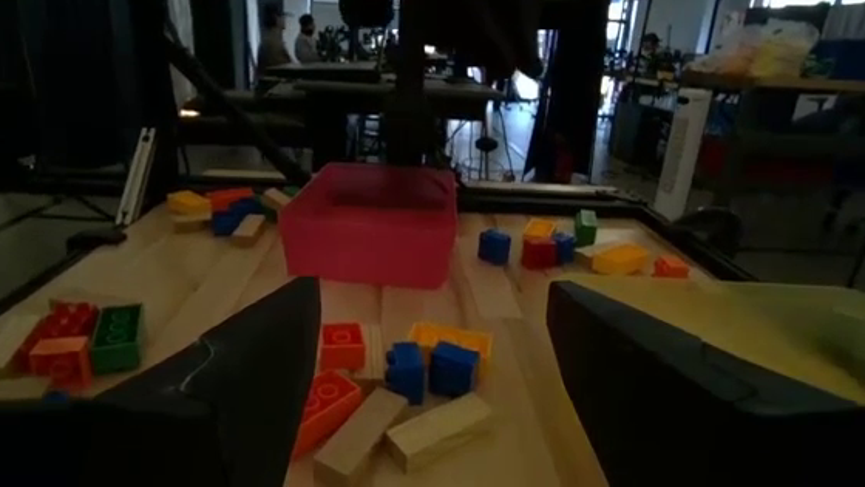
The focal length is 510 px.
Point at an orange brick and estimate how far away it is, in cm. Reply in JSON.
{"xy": [342, 348], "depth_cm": 35.5}
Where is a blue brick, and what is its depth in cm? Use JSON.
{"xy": [407, 368], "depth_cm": 34.5}
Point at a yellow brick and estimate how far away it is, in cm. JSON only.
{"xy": [623, 260], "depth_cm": 56.7}
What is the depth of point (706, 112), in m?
2.824
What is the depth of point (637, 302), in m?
0.425
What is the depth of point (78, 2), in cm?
315.0
